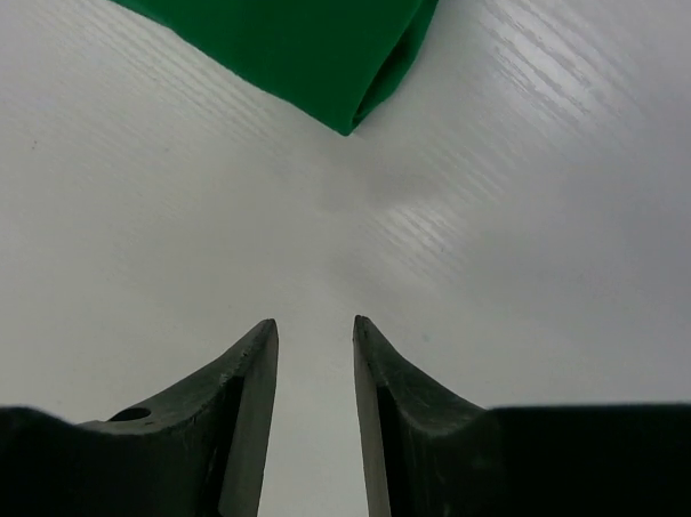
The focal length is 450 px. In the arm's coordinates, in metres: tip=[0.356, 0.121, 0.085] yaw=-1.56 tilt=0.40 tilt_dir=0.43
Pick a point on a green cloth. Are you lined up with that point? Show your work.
Green cloth: pixel (332, 54)
Spot straight below the gripper: (341, 249)
Gap right in the picture ≈ 0.001 m
Gap up in the picture ≈ 0.079 m
Picture right, in the arm's axes = (cos(yaw), sin(yaw)) = (cos(-1.56), sin(-1.56)) = (0.011, -1.000)
Picture up, in the arm's axes = (-sin(yaw), cos(yaw)) = (1.000, 0.011)
Move = gap right * picture right + gap up * picture up = 0.001 * (0.011, -1.000) + 0.079 * (1.000, 0.011) = (0.079, 0.000) m
New position = tip + move = (0.356, 0.121) + (0.079, 0.000) = (0.435, 0.121) m
Length of the move = sqrt(0.079^2 + 0.000^2) = 0.079 m
Lined up (within 0.02 m)? 0.079 >= 0.02, so no
